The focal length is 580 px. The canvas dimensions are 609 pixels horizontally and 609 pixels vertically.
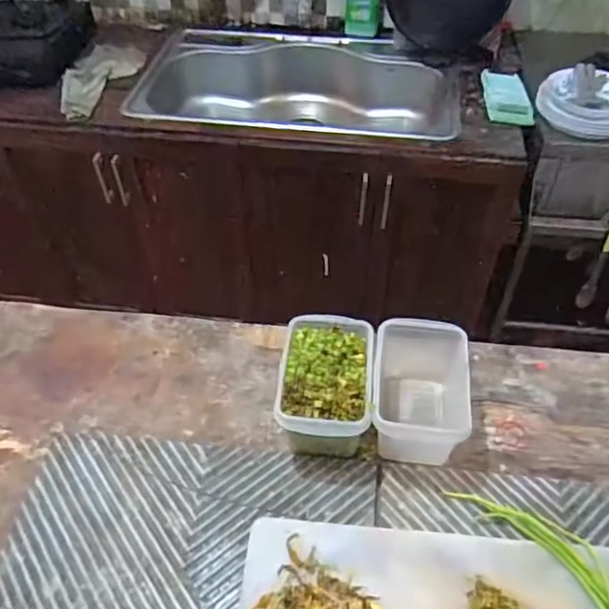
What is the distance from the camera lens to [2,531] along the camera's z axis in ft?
2.080

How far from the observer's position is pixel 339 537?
0.610 metres

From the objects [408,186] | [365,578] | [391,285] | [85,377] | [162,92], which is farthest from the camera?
[162,92]

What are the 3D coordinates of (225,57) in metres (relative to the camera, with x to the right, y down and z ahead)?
(-0.237, -0.740, 1.724)

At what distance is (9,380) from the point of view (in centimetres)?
78.0

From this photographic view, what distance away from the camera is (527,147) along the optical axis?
1335 mm

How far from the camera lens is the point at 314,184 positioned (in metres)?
1.461

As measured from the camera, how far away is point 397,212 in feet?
4.683

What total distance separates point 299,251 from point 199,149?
1.222 feet

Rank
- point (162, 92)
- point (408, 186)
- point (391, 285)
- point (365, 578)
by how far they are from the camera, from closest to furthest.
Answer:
point (365, 578), point (408, 186), point (391, 285), point (162, 92)

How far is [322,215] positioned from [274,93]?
0.554 meters

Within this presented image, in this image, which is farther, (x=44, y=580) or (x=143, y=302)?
(x=143, y=302)

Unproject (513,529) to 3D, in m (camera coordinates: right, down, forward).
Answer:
(0.222, 0.239, 0.613)

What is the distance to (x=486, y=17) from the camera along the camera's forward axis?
148.6cm

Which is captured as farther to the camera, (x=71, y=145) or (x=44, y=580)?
(x=71, y=145)

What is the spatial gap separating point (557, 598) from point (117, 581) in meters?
0.441

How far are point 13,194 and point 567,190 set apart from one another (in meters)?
1.566

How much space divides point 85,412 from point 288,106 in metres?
1.306

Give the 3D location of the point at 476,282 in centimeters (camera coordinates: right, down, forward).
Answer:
(46.4, -5.9, 154.7)

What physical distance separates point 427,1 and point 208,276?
0.945 metres

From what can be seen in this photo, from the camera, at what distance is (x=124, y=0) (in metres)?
1.749

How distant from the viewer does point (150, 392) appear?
0.760 metres

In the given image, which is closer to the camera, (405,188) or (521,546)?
(521,546)
